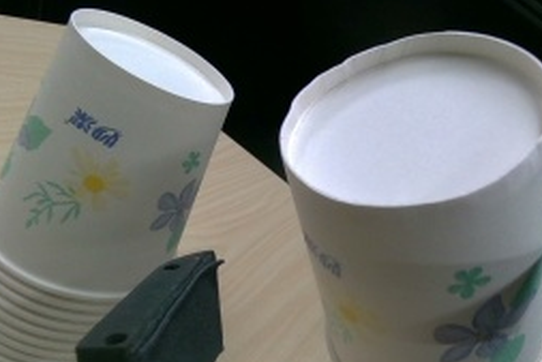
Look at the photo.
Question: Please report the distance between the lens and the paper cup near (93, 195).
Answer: I'd say 0.146 m.

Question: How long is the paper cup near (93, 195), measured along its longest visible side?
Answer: My estimate is 0.099 m.

